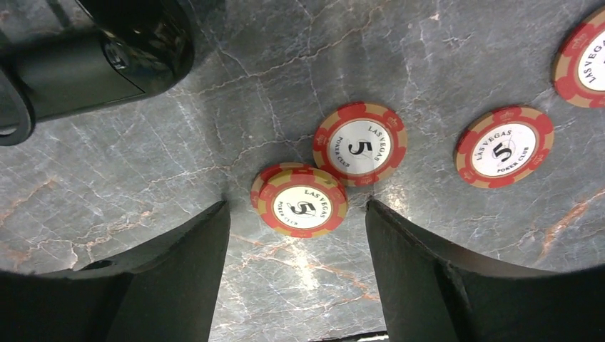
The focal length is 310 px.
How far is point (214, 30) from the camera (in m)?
0.108
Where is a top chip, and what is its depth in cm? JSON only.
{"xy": [359, 142], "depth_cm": 12.9}
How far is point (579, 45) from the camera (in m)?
0.107
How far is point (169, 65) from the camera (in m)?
0.096
